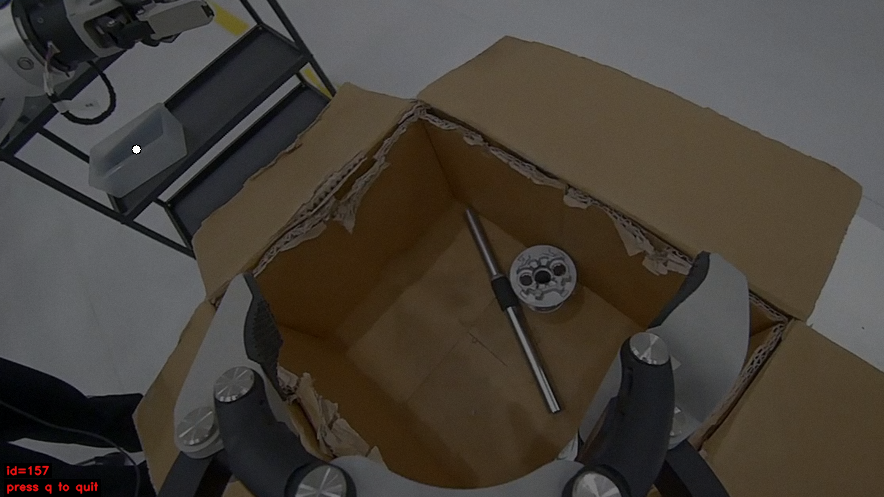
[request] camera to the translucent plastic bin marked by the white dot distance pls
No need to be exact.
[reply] Its depth is about 111 cm.
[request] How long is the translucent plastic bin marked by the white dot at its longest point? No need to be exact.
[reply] I make the translucent plastic bin marked by the white dot about 30 cm.
